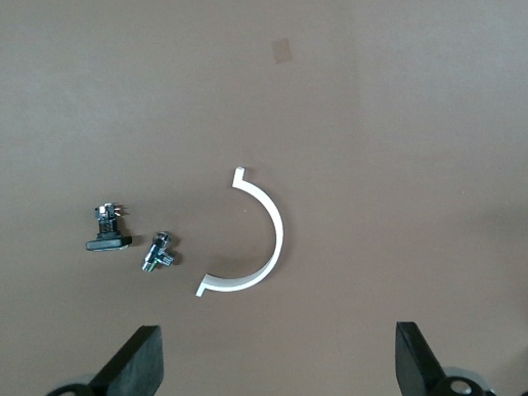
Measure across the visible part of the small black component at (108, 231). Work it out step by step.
True size ≈ 6.6 cm
Endpoints: (108, 203), (108, 250)
Apparent size = 250 − 203 = 47 px
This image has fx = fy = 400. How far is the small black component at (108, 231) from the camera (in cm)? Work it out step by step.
Distance = focal length × true size / apparent size = 400 × 6.6 / 47 = 56.2 cm
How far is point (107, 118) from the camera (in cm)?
54.4
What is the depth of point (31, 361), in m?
0.608
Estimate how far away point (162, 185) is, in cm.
55.8
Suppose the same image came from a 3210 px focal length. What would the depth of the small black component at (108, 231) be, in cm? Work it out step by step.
Distance = focal length × true size / apparent size = 3210 × 6.6 / 47 = 450.8 cm
